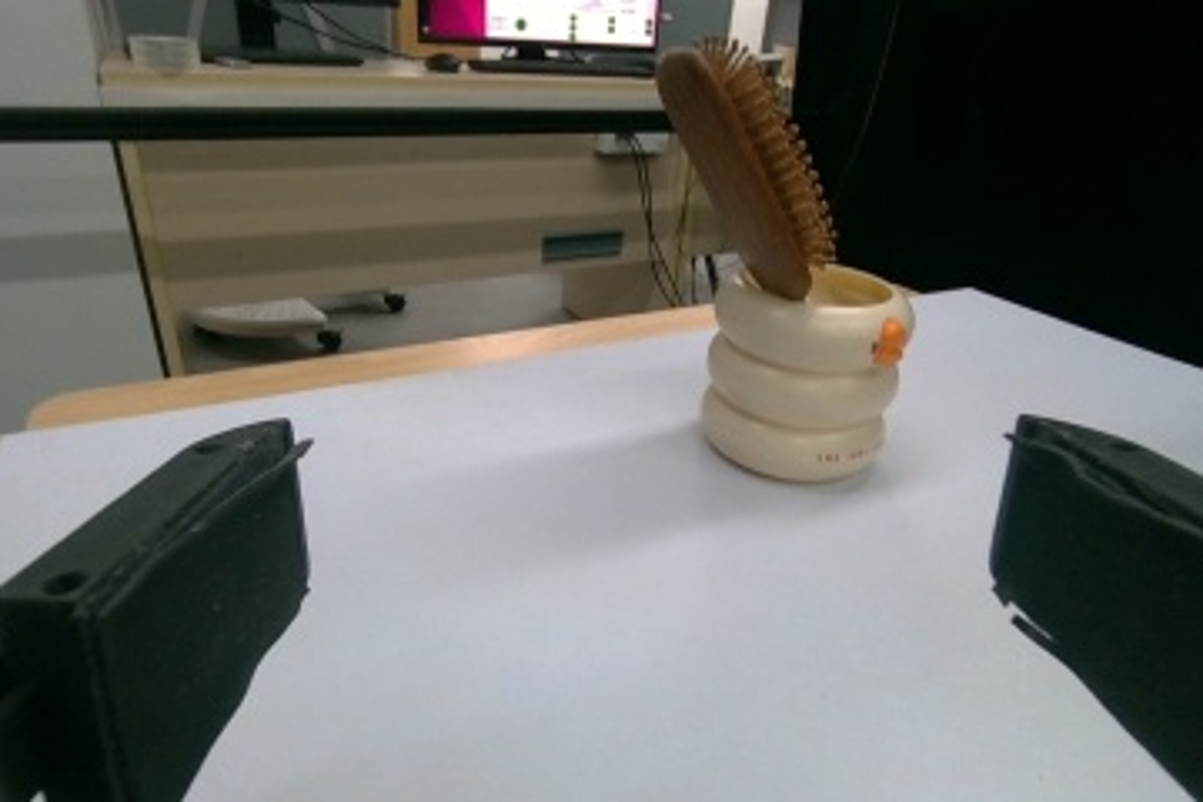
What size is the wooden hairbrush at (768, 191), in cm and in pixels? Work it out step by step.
Real span ~ 11.3 cm
Edges: (693, 47), (810, 272)
Apparent span = sqrt((810 - 693)**2 + (272 - 47)**2) = 254 px
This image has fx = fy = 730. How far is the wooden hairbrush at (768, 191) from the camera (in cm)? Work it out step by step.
Depth = focal length * real span / apparent span = 730 * 11.3 / 254 = 32.5 cm
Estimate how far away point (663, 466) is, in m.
0.403
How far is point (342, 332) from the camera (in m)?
2.102
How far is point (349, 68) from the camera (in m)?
1.478
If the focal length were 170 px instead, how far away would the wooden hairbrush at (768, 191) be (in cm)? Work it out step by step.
Depth = focal length * real span / apparent span = 170 * 11.3 / 254 = 7.6 cm
